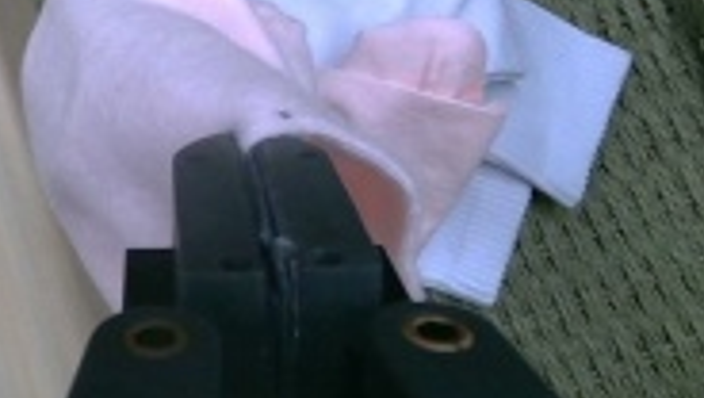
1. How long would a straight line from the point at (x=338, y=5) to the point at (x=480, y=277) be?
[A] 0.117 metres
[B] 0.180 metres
[A] 0.117 metres
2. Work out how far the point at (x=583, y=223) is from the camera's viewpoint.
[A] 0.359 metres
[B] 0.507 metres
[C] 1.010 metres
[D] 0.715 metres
[A] 0.359 metres
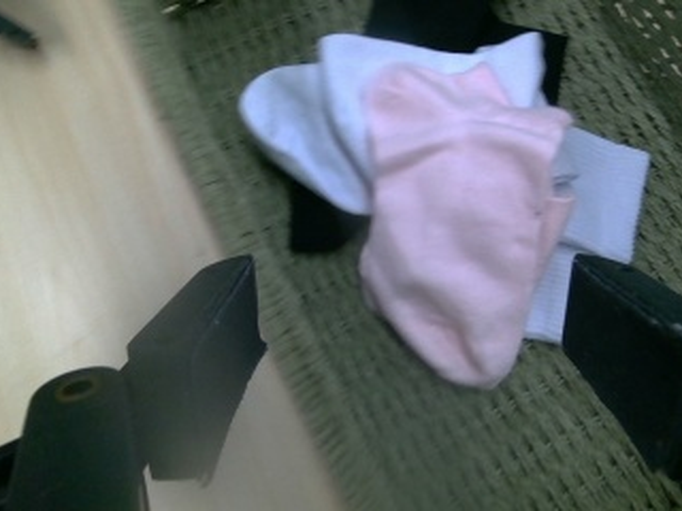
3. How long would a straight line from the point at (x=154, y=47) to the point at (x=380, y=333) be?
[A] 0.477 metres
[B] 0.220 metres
[B] 0.220 metres
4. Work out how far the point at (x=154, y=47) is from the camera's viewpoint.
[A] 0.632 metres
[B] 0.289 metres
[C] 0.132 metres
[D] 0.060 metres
[B] 0.289 metres
